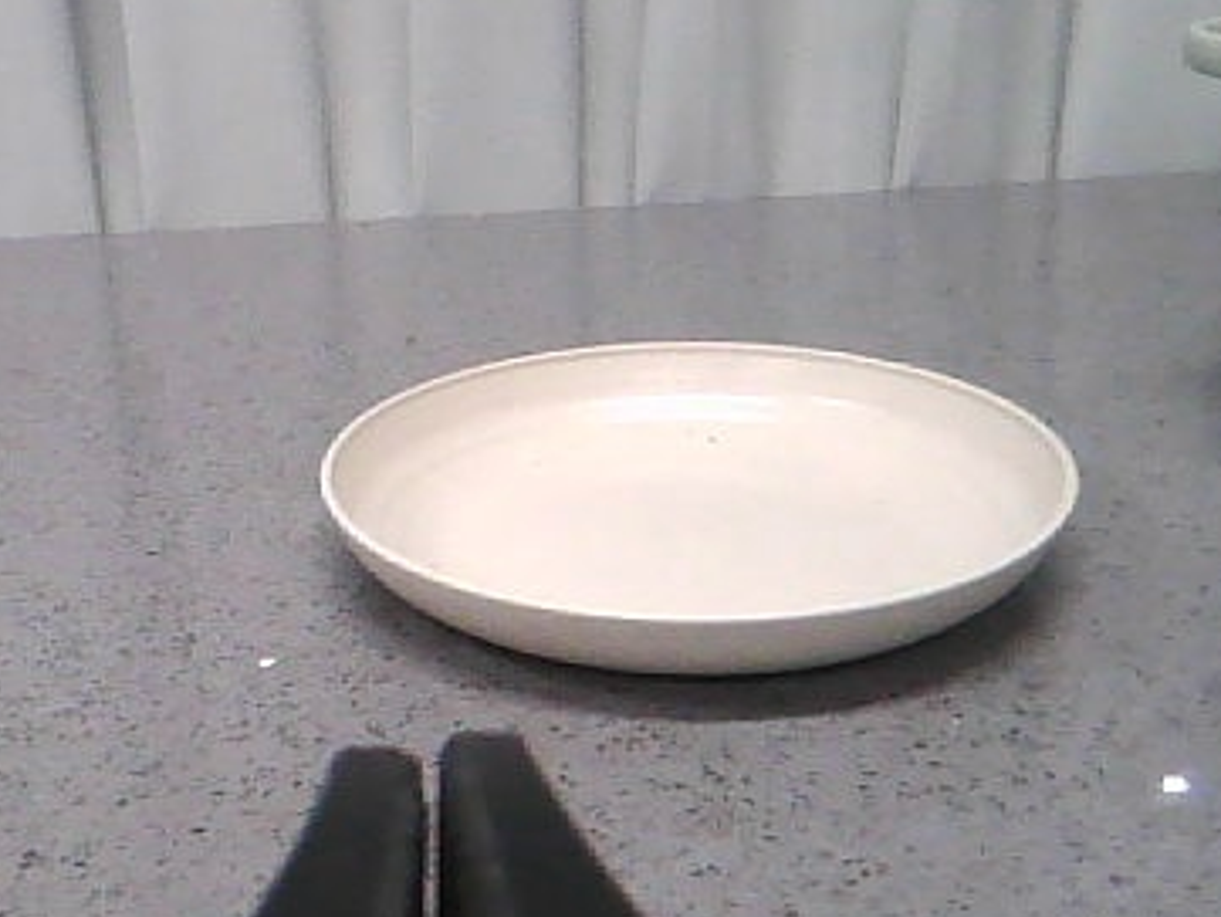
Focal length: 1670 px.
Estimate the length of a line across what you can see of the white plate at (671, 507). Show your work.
Physical size ≈ 18.7 cm
Opposite edges: (329, 507), (1070, 507)
Size in pixels = 1070 − 329 = 741 px
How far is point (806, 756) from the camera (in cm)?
36.0
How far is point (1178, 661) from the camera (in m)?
0.391
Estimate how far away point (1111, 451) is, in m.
0.511
